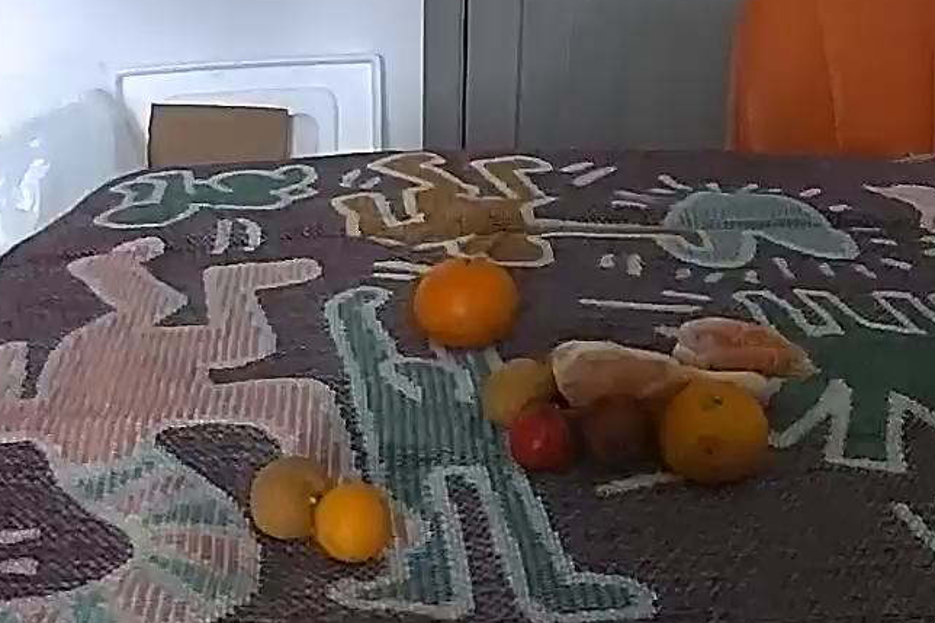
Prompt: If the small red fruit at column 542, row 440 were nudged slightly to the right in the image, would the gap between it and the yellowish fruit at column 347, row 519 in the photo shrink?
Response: no

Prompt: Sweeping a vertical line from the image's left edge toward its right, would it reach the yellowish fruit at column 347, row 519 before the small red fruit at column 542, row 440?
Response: yes

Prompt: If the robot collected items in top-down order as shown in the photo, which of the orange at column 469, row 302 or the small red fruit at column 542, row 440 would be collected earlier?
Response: the orange

